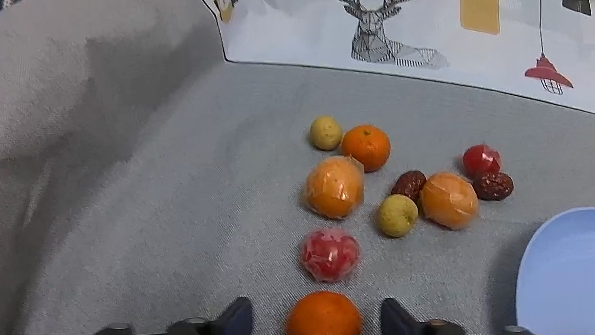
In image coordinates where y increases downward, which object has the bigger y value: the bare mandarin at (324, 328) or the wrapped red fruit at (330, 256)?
the bare mandarin
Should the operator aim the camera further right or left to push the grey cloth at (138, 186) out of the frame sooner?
right
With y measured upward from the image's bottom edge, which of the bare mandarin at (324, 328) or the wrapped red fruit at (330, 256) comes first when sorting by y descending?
the wrapped red fruit
